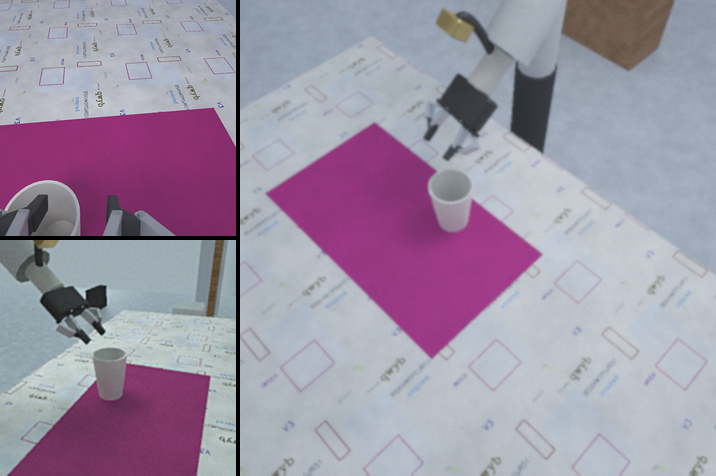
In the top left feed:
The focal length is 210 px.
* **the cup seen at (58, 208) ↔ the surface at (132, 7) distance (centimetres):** 67.6
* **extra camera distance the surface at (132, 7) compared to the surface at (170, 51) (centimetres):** 17.1
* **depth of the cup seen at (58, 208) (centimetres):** 25.4
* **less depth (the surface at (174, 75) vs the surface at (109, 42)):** surface at (174, 75)
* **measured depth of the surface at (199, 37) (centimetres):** 59.1
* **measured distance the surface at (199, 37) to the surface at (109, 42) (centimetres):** 24.9
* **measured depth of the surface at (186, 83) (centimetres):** 46.6
